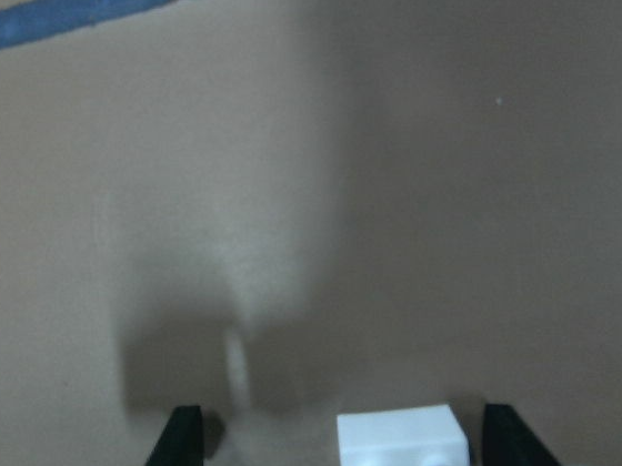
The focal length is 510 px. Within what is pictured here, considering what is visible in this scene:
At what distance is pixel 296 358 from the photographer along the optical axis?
153 millimetres

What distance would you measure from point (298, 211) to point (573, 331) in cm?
8.7

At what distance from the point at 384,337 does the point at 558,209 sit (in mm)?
61

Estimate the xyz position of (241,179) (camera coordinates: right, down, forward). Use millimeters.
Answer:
(-20, -15, 147)

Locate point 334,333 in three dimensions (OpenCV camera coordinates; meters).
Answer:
(0.007, 0.030, 0.152)

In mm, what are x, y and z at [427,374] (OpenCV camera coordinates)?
(34, 42, 153)

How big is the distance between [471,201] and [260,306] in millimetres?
68

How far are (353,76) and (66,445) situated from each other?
140 mm

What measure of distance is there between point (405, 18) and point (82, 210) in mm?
106

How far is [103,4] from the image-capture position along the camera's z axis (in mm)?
141

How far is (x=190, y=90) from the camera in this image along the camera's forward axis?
14.4 cm

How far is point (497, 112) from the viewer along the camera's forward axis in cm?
14.3

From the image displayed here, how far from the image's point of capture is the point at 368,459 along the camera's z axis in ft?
0.440

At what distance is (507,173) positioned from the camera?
0.477 ft

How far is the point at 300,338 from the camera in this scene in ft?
0.500

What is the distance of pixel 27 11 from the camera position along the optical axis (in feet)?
0.465

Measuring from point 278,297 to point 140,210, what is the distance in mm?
47

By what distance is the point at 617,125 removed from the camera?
0.470 ft
